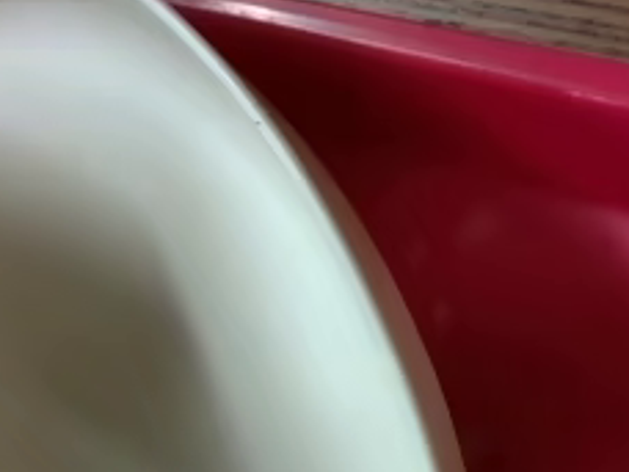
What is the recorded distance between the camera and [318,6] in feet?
0.400

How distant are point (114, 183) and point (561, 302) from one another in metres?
0.062

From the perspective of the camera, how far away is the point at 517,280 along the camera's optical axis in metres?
0.117

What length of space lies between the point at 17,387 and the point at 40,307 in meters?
0.013

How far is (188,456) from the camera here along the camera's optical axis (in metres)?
0.125

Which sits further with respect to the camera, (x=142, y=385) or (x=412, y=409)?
(x=142, y=385)

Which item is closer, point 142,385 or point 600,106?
point 600,106

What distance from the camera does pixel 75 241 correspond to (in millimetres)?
133

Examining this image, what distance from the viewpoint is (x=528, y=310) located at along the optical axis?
0.116m

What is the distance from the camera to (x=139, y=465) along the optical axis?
12.9 cm

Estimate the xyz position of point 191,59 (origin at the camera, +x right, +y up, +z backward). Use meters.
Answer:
(-0.014, 0.021, -0.115)

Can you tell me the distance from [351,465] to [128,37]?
0.061 metres

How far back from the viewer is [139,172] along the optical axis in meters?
0.124

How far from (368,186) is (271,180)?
2.2cm

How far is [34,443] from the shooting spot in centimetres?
13.9

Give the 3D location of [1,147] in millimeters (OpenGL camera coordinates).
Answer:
(-43, 12, -138)

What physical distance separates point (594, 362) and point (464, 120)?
3.5 centimetres

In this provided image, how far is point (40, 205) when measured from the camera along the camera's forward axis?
0.136 metres

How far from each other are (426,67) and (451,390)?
0.043 metres

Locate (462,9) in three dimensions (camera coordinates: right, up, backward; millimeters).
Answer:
(21, 31, -126)
